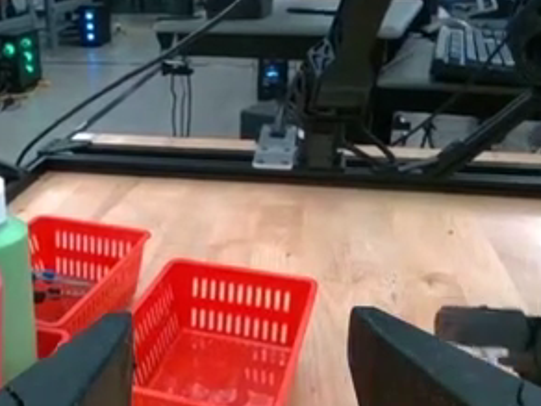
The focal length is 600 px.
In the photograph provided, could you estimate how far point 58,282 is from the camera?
45.7cm

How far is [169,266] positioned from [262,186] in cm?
32.0

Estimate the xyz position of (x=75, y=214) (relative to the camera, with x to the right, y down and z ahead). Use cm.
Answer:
(-22.1, 1.2, 65.4)

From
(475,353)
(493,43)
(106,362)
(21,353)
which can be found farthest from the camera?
(493,43)

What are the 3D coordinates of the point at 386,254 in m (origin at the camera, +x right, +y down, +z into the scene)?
(0.108, 0.050, 0.596)

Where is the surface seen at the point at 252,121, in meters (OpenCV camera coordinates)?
(-0.113, -0.463, 3.466)

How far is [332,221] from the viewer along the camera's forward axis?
660 mm

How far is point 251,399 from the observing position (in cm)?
39.1

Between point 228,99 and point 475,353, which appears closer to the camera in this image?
point 475,353

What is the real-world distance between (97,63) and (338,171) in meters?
4.843

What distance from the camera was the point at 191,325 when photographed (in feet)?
1.483

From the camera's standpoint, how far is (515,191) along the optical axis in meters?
0.743

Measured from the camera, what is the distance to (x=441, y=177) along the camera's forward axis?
2.455ft

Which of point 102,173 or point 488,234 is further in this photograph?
point 102,173

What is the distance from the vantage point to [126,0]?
540.3cm

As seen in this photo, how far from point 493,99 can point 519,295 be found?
529 mm

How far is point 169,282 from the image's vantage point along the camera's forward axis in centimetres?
43.8

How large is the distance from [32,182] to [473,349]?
580mm

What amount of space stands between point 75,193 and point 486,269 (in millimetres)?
457

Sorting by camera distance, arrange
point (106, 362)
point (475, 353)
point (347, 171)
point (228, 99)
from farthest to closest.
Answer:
1. point (228, 99)
2. point (347, 171)
3. point (475, 353)
4. point (106, 362)

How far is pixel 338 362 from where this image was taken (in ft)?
1.430

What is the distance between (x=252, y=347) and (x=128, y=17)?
576.2 cm
